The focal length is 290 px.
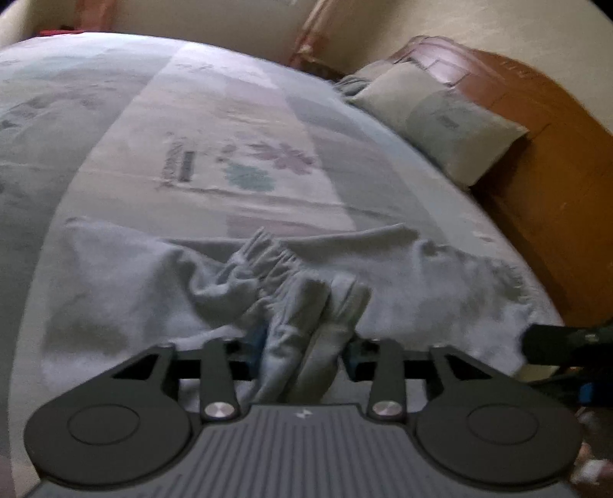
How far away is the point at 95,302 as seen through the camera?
6.21 inches

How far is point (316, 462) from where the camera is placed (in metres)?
0.047

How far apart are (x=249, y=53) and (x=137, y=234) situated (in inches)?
98.83

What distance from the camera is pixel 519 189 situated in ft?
2.536

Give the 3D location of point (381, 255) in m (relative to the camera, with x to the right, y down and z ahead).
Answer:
(0.098, -0.003, 0.346)

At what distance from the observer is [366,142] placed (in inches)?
27.70

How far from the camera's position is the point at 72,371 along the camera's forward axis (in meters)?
0.122

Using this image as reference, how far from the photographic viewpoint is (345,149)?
0.587 m

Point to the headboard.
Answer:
(544, 153)

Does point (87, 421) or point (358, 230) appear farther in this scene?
point (358, 230)

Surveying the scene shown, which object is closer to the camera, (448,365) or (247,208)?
(448,365)

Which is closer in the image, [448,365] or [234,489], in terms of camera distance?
[234,489]

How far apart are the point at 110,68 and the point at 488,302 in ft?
3.046

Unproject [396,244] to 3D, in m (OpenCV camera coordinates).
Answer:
(0.128, -0.018, 0.375)

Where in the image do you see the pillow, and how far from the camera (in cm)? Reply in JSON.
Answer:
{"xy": [440, 115], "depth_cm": 86.2}

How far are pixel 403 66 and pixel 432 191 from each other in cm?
81.1

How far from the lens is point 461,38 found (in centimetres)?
110.6

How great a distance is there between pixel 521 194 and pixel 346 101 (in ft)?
2.726

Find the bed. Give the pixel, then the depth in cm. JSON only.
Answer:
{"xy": [230, 126], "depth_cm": 43.9}

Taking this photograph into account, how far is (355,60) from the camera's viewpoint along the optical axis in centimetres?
205.0
